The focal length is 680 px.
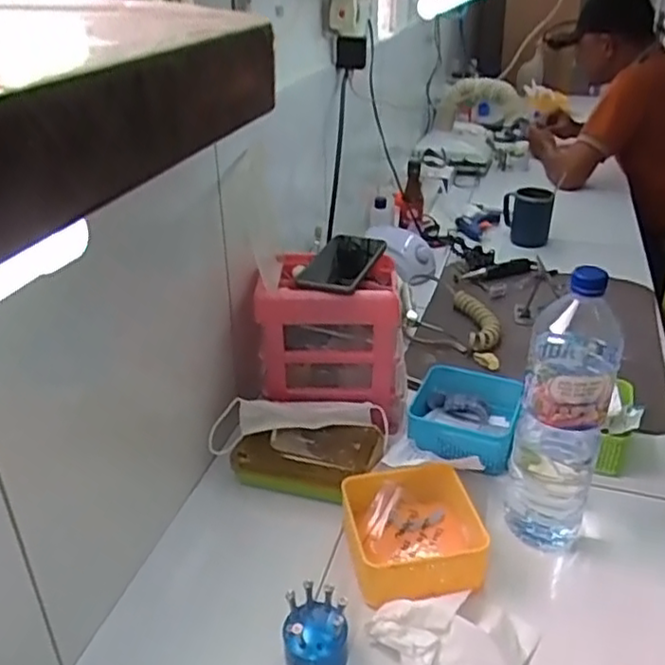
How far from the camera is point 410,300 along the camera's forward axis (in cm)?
119.3

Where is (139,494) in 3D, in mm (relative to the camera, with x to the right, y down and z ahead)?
(-241, 202, 846)

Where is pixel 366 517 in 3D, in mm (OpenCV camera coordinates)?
(37, 203, 744)

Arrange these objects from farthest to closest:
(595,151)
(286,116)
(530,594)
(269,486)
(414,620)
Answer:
(595,151)
(286,116)
(269,486)
(530,594)
(414,620)

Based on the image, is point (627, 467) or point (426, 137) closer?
point (627, 467)

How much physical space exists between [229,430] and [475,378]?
0.33 metres

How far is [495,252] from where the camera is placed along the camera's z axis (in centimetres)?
141.3

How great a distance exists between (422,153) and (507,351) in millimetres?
1013

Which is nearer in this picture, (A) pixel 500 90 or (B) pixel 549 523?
(B) pixel 549 523

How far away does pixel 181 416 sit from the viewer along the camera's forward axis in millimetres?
858

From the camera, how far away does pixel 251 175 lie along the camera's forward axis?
86.7 centimetres

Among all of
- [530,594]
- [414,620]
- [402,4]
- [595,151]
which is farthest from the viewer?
[595,151]

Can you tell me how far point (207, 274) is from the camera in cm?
82.3

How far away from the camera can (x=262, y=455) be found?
81.2 centimetres

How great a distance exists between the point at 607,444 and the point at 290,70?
72.4cm

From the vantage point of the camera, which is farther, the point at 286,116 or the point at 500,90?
the point at 500,90

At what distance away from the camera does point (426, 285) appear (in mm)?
1226

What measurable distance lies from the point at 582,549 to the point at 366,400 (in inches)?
12.29

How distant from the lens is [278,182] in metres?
1.29

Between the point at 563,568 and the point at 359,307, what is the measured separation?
0.37 m

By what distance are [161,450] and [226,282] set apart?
0.23 m

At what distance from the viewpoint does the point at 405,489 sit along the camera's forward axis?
0.76m

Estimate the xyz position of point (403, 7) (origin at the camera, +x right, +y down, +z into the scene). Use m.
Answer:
(0.173, -0.799, 1.664)
